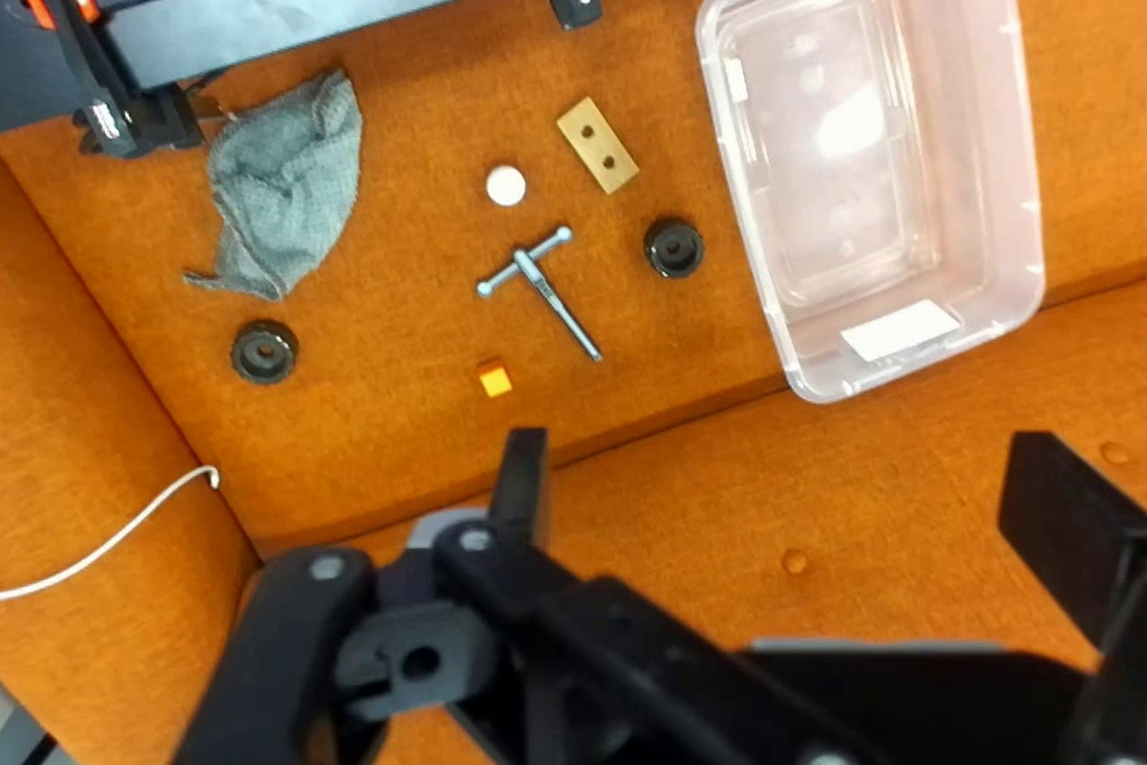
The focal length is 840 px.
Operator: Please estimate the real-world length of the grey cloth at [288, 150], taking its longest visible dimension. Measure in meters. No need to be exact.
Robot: 0.20 meters.
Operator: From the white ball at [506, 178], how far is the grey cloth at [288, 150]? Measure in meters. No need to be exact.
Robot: 0.19 meters or so.
